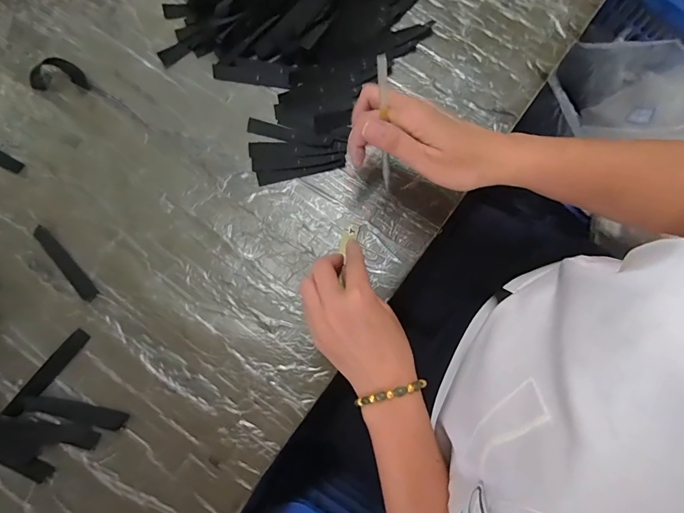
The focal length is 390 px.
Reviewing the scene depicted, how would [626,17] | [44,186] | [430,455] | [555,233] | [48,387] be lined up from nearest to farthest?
1. [430,455]
2. [48,387]
3. [44,186]
4. [555,233]
5. [626,17]

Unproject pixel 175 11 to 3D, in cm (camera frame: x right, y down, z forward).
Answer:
(-18.5, -27.2, 43.5)

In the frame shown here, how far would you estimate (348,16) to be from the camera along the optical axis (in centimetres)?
41.5

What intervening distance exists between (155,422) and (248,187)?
0.237 meters

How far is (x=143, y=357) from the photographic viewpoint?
1.203 ft

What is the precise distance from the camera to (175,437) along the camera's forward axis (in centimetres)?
35.2

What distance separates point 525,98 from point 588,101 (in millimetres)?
403

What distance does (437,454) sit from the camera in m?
0.309

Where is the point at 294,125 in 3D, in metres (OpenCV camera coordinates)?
(-0.049, -0.138, 0.412)

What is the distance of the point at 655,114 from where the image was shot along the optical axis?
58.8 cm

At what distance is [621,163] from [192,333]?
15.78 inches

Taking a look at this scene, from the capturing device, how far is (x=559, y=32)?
43.4 cm

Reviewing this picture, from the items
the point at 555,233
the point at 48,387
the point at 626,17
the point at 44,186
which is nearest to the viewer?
the point at 48,387

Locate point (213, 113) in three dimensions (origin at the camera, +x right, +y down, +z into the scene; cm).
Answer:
(-13.6, -15.2, 41.8)

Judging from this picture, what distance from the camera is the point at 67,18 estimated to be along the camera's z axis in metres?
0.433

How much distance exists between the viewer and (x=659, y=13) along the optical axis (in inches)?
26.88

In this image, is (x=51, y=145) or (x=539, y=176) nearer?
(x=539, y=176)

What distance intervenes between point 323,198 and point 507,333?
0.697 ft

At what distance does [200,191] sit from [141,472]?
266mm

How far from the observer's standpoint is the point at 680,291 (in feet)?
0.635

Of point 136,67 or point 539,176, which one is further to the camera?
point 136,67

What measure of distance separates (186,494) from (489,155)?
1.246 feet

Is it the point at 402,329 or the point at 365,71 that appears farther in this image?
the point at 365,71
